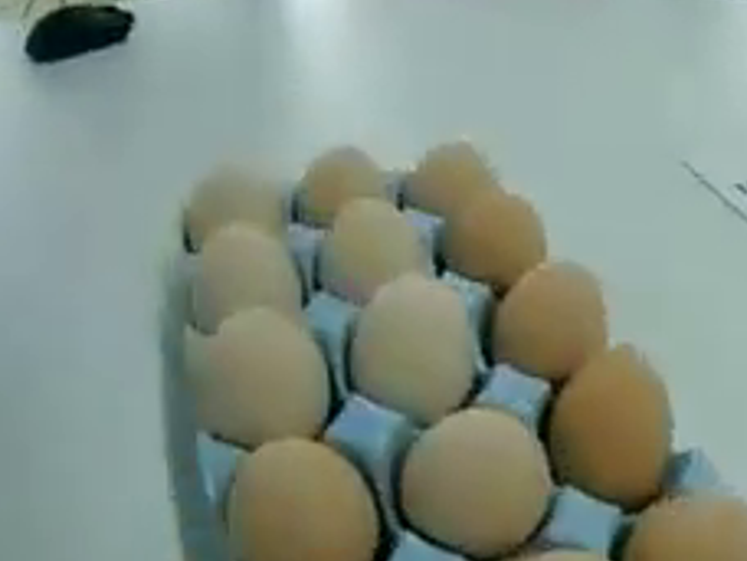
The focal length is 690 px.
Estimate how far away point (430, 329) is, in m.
0.220
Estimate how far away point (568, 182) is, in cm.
39.0
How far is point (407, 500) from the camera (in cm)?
18.2
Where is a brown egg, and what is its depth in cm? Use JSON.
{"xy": [607, 418], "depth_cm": 19.8}
